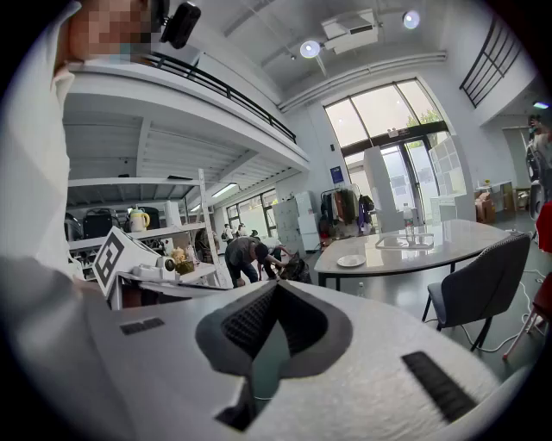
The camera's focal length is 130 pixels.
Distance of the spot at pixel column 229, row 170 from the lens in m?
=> 2.96
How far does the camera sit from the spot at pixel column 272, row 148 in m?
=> 2.32
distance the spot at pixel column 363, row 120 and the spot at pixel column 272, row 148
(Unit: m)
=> 3.27
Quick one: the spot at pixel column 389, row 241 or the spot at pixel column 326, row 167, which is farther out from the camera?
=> spot at pixel column 326, row 167
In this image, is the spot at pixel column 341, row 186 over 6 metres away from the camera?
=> No.
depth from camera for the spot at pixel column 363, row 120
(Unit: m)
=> 3.01
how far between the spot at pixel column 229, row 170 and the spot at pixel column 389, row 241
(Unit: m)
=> 3.22
